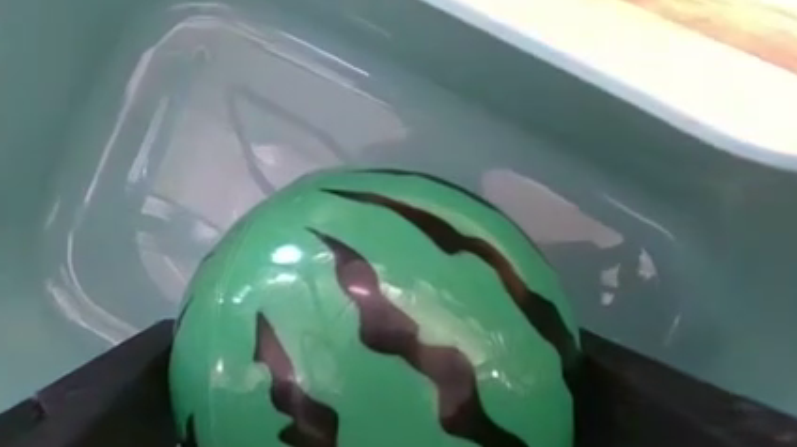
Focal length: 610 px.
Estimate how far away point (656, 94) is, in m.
0.119
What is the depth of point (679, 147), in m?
0.119
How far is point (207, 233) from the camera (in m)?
0.135
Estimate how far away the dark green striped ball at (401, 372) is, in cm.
8.3
